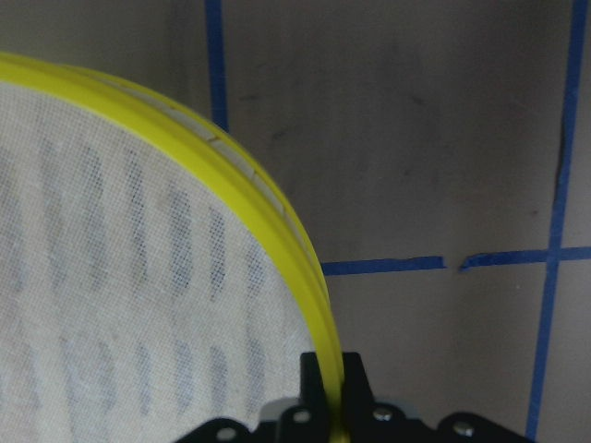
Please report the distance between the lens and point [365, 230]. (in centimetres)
roughly 30.2 cm
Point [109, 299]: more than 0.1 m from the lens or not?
yes
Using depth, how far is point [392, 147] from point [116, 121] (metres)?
roughly 0.212 m
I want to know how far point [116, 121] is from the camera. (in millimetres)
roughly 110 mm
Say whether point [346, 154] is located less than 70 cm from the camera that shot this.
yes
